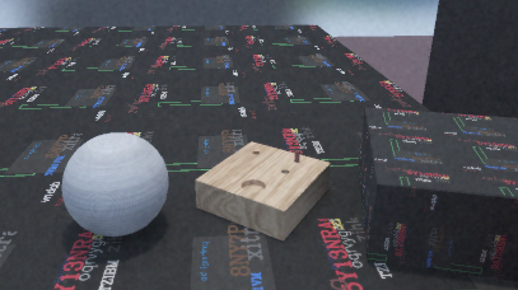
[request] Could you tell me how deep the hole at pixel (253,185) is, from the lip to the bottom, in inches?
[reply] 0.2 inches
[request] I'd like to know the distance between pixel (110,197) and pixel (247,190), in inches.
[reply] 3.8 inches
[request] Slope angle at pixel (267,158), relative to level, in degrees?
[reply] 0°
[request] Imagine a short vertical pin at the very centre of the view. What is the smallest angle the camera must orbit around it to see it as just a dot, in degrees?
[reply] 64°
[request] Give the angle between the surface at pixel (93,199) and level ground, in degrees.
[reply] 76°
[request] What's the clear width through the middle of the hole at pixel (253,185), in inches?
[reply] 0.7 inches
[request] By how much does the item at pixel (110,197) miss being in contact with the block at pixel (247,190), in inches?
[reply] 0.8 inches
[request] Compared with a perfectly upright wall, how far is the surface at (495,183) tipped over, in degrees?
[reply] 90°
